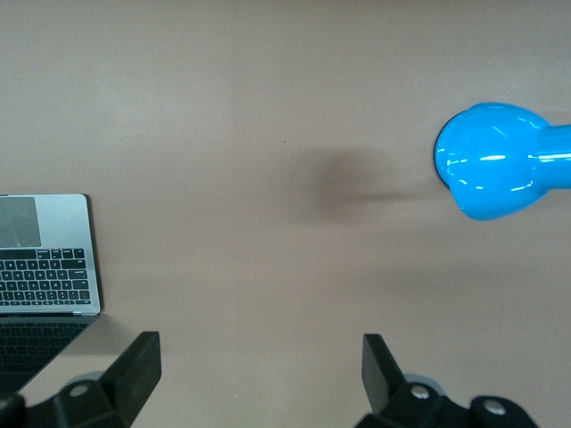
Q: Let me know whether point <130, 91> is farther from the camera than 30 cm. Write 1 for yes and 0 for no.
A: 1
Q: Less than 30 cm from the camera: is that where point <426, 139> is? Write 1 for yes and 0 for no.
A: 0
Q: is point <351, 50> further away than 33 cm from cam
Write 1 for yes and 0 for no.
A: 1
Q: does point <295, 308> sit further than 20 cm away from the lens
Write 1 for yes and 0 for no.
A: 1
